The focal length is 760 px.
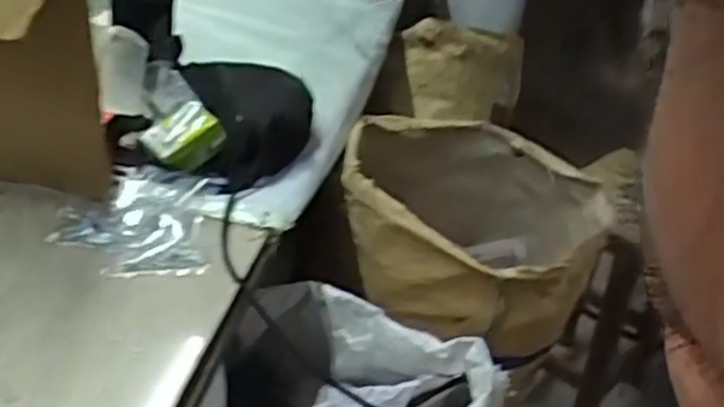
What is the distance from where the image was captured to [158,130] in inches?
32.45

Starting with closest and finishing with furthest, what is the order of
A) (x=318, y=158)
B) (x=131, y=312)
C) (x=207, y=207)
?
(x=131, y=312) → (x=207, y=207) → (x=318, y=158)

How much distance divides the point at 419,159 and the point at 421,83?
0.555 metres

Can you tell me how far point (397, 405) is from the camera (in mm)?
725

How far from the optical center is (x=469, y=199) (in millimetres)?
1270

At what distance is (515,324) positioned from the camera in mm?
976

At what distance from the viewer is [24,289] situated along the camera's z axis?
2.108ft

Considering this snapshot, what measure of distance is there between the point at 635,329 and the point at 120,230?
4.718 ft

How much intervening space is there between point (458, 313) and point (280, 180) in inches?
11.91

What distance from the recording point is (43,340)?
0.586 m

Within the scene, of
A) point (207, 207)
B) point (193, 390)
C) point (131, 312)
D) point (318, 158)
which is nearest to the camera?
point (193, 390)

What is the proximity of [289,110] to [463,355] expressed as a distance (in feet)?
1.262

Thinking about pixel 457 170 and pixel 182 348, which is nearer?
pixel 182 348

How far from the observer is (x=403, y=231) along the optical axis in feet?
3.145

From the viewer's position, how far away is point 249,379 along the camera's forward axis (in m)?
0.858

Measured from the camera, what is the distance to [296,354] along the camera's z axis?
87.1 centimetres

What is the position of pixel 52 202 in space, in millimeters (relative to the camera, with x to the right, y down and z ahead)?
(-309, -1, 759)

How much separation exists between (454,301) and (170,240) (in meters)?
0.408

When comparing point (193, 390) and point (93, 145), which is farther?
point (93, 145)

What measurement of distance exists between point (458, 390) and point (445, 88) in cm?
106.9

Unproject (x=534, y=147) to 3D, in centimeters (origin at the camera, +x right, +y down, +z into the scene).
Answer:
(26.5, -8.6, 116.7)

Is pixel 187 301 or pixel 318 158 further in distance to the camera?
pixel 318 158

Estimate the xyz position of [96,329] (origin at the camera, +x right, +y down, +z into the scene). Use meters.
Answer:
(-0.212, 0.101, 0.608)
